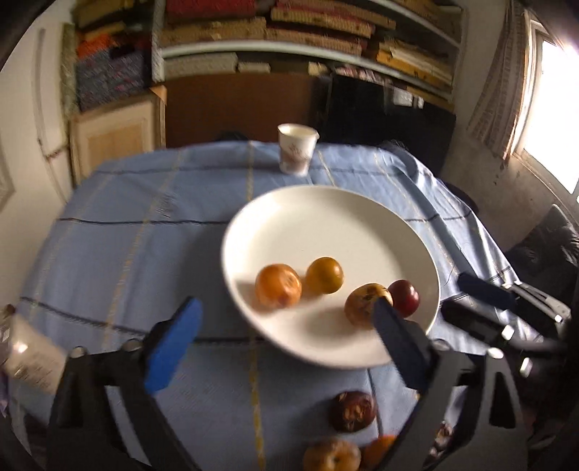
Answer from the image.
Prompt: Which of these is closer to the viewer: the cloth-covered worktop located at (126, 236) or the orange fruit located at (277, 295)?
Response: orange fruit

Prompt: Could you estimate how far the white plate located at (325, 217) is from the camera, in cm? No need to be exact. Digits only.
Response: 32

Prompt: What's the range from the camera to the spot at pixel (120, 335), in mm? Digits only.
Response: 166

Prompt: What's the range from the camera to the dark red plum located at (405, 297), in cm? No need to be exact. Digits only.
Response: 19

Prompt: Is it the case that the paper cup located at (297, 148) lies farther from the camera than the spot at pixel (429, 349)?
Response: yes

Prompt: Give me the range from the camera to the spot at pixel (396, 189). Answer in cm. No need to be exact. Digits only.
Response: 43

